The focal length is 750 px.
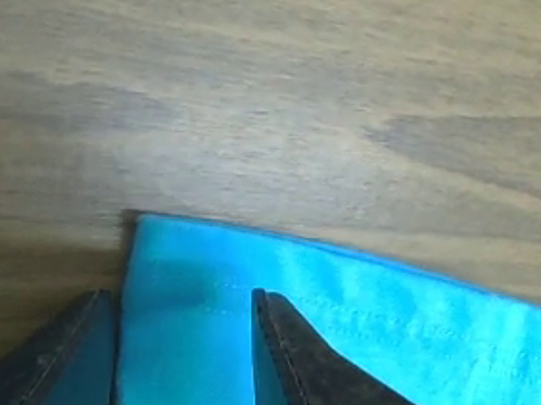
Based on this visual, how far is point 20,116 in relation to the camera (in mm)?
135

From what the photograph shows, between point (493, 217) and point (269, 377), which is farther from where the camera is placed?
point (493, 217)

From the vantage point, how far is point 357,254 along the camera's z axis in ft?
0.588

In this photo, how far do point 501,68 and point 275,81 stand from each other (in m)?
0.067

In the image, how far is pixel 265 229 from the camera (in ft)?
0.548

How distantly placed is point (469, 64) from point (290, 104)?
0.173 feet

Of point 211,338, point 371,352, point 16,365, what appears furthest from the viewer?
point 371,352

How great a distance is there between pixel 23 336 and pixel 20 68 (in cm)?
5.1

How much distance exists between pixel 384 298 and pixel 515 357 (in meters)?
0.050

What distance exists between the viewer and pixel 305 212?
17.2 cm

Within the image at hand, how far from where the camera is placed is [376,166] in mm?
180

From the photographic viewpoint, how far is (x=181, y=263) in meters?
0.152

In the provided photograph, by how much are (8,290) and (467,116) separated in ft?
0.389

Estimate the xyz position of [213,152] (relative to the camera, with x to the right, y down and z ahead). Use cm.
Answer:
(-1.2, -1.0, 15.7)

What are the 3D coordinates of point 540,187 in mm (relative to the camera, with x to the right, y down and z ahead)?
(73, -4, 211)

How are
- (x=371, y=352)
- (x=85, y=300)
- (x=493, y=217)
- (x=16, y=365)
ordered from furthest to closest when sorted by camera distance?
1. (x=493, y=217)
2. (x=371, y=352)
3. (x=85, y=300)
4. (x=16, y=365)

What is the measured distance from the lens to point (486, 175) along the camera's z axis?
19.9cm

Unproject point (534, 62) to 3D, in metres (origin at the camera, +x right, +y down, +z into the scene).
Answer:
(0.068, -0.036, 0.202)

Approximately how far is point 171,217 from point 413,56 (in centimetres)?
7.1

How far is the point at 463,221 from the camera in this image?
0.198 m

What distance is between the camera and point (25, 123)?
13.6 centimetres

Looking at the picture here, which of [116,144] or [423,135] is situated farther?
[423,135]

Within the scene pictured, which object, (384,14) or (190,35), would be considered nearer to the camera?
(190,35)
